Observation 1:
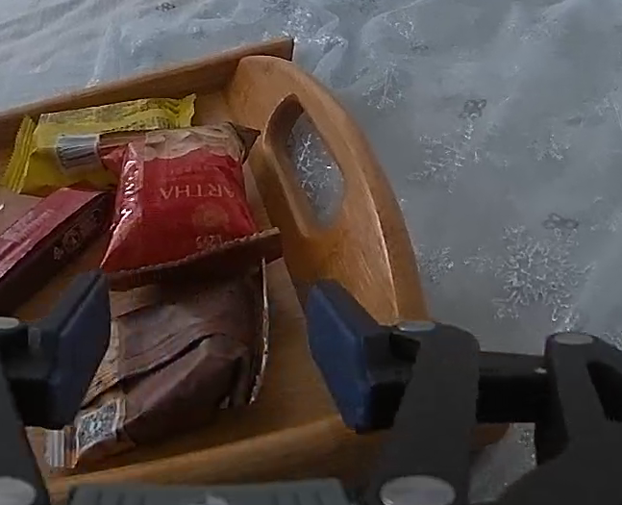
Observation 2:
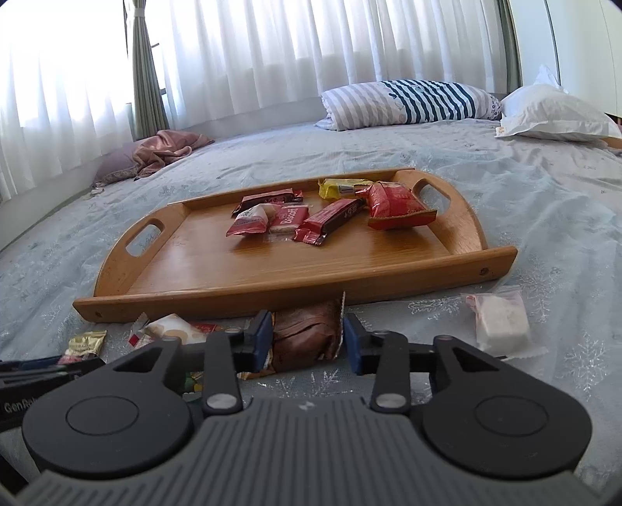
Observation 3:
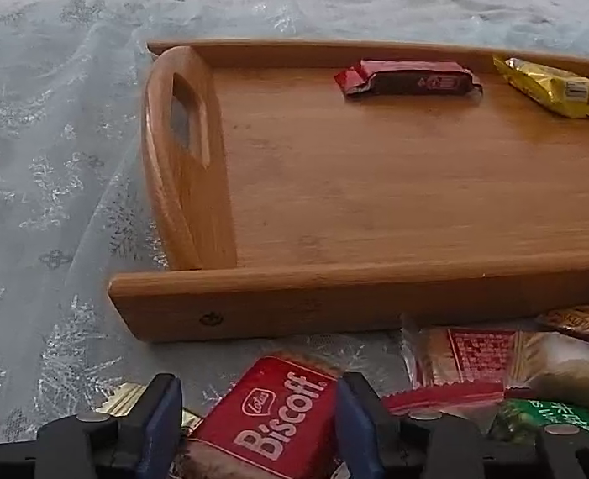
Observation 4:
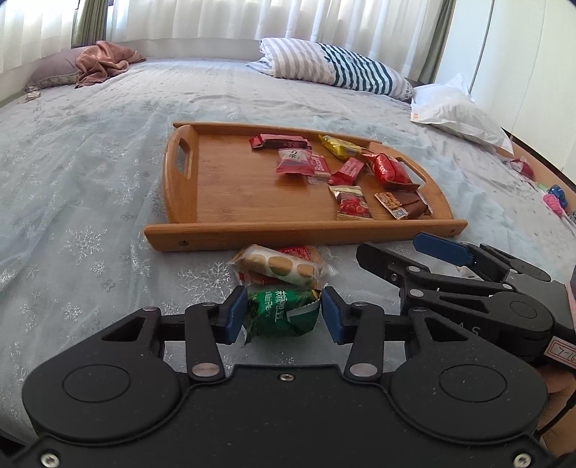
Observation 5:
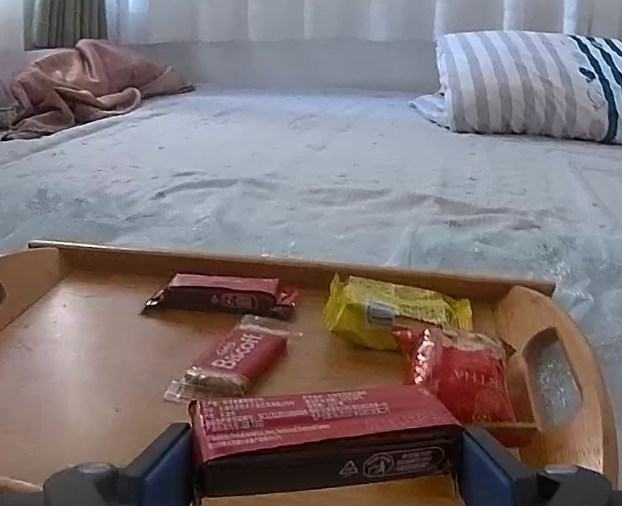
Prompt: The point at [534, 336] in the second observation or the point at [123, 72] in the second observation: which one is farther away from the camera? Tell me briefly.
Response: The point at [123, 72] in the second observation is the farther one.

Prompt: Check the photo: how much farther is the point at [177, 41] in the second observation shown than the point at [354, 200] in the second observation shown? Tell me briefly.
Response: It's 101 cm farther away.

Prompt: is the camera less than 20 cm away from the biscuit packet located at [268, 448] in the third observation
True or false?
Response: True

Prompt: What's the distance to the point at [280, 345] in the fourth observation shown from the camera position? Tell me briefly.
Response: 16 cm, roughly.

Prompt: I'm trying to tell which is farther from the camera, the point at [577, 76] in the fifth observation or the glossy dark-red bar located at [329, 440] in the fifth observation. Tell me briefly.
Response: Looks like the point at [577, 76] in the fifth observation.

